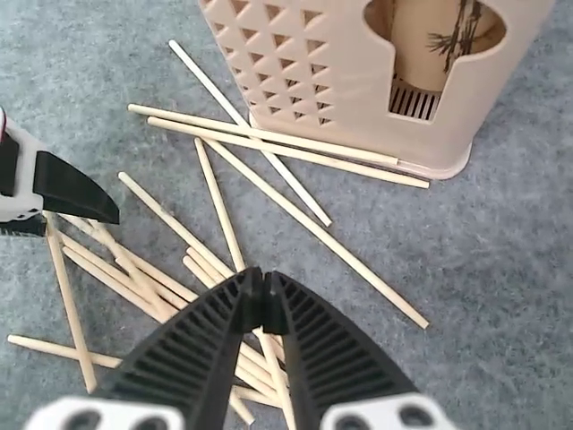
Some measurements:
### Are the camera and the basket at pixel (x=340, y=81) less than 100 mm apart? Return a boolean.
False

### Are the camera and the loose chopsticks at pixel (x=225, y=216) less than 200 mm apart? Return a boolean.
False

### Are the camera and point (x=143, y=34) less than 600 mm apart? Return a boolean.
True

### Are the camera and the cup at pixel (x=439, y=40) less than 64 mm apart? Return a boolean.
False

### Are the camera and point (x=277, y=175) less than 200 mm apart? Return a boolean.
False

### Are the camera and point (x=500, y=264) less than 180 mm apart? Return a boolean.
False

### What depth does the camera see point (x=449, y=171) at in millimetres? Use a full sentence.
From the viewpoint of this photo, point (x=449, y=171) is 243 mm away.

